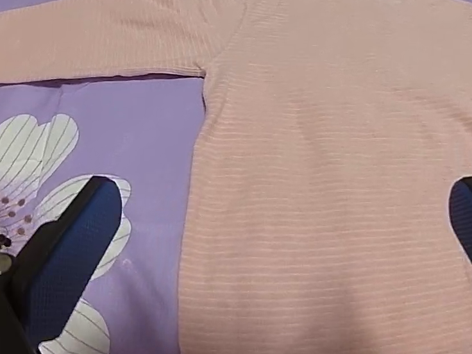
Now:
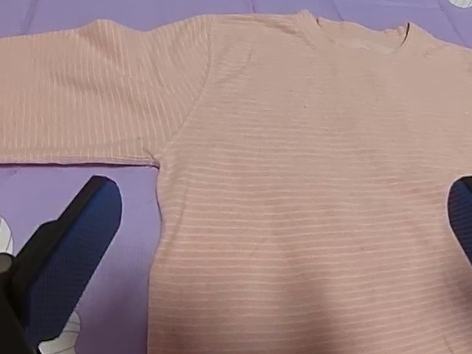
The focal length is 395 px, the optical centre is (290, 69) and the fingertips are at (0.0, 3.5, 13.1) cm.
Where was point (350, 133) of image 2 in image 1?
[364, 57]
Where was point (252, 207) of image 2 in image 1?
[281, 104]
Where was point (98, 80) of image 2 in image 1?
[155, 20]
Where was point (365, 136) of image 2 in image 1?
[378, 60]
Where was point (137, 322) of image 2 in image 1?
[181, 184]
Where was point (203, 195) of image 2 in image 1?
[240, 94]
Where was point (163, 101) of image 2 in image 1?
[209, 32]
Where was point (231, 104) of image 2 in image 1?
[263, 35]
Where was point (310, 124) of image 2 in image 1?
[330, 49]
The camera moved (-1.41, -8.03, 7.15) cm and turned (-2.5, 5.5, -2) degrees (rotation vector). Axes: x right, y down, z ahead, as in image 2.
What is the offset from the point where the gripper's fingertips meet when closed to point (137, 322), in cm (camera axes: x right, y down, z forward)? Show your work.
Match in image 1: (181, 184)
Lens distortion: too large to triangulate
Depth ≈ 18.5 cm
Right of the camera ≈ -9.0 cm
Down from the camera ≈ 15.0 cm
Offset = (right, down, depth) - fingertips = (-9.0, 15.0, 18.5) - (0.0, 3.5, 13.1) = (-9.0, 11.5, 5.4) cm
Between the fingers? no
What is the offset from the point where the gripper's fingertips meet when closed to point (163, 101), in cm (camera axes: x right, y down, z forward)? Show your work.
Match in image 1: (209, 32)
Lens distortion: small
Without the rotation = (209, 32) rotated by (2.5, -5.5, 2) degrees = (170, 10)
Shift in y = 10 - 101 = -91 px
Pixels from centre = 10 - 69 = -59 px
Depth = (focal length · move down - pixels from centre · move ahead) / shift = (395 · (-8.03) - (-59) · 7.15) / (-91) = (-3171.85 - (-421.85)) / (-91) = -2750 / (-91) = 30.2 cm
Right of the camera ≈ -10.0 cm
Down from the camera ≈ 2.5 cm
Offset = (right, down, depth) - fingertips = (-10.0, 2.5, 30.2) - (0.0, 3.5, 13.1) = (-10.0, -1.0, 17.1) cm
Between the fingers? no
